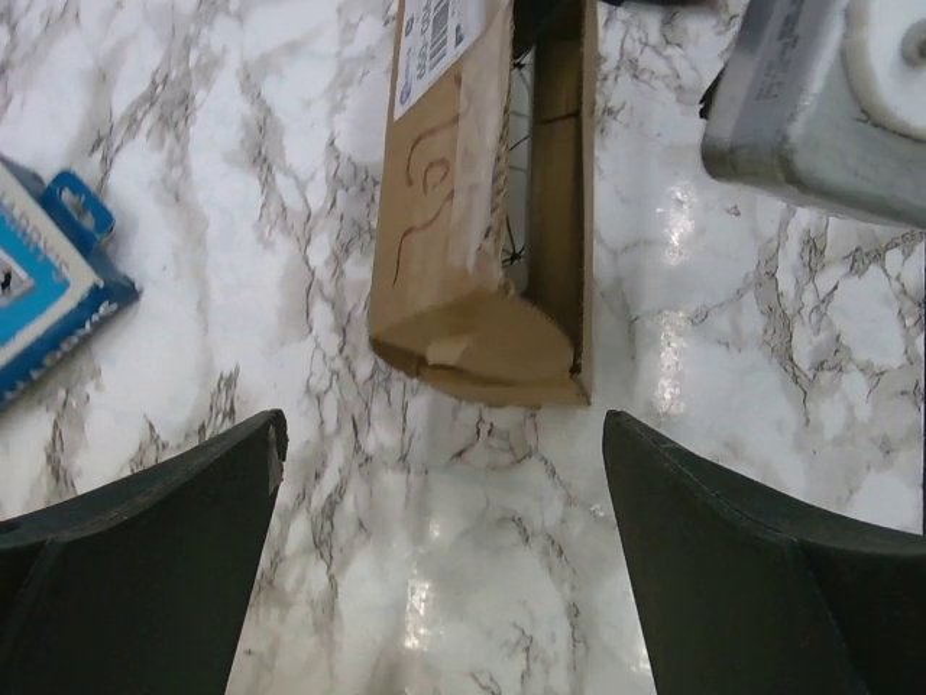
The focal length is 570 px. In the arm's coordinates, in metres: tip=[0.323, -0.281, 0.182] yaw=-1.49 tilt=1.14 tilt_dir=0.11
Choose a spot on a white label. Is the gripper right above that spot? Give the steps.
White label: at (439, 28)
Going straight down, the gripper lands at: (478, 467)
Offset right in the image ≈ -0.003 m
Offset up in the image ≈ 0.137 m
Image right, in the arm's axes = (cos(yaw), sin(yaw)) = (cos(-1.49), sin(-1.49)) = (0.081, -0.997)
Image up, in the arm's axes = (-sin(yaw), cos(yaw)) = (0.997, 0.081)
Move = offset right × image right + offset up × image up = -0.003 × (0.081, -0.997) + 0.137 × (0.997, 0.081) = (0.136, 0.014) m
Goal = tip + move = (0.323, -0.281) + (0.136, 0.014) = (0.459, -0.267) m
Length of the move = √(0.136² + 0.014²) = 0.137 m
Lined up (within 0.02 m)? 0.137 ≥ 0.02, so no
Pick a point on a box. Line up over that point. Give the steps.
Box: at (452, 325)
Going straight down, the gripper lands at: (478, 467)
Offset right in the image ≈ 0.002 m
Offset up in the image ≈ 0.032 m
Image right, in the arm's axes = (cos(yaw), sin(yaw)) = (cos(-1.49), sin(-1.49)) = (0.081, -0.997)
Image up, in the arm's axes = (-sin(yaw), cos(yaw)) = (0.997, 0.081)
Move = offset right × image right + offset up × image up = 0.002 × (0.081, -0.997) + 0.032 × (0.997, 0.081) = (0.032, 0.001) m
Goal = tip + move = (0.323, -0.281) + (0.032, 0.001) = (0.355, -0.280) m
Length of the move = √(0.032² + 0.001²) = 0.032 m
Lined up before the move (within 0.02 m)? 0.032 ≥ 0.02, so no
